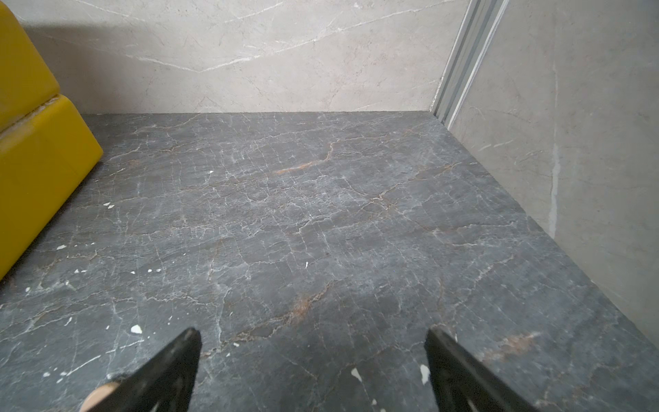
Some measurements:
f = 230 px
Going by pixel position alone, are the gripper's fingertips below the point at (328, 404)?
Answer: No.
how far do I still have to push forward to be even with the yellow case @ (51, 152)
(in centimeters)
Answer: The yellow case @ (51, 152) is 16.4 centimeters ahead.
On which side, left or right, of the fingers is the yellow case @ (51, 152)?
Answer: Confirmed: left.
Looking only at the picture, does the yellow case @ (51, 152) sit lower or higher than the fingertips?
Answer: The yellow case @ (51, 152) is higher in the picture.
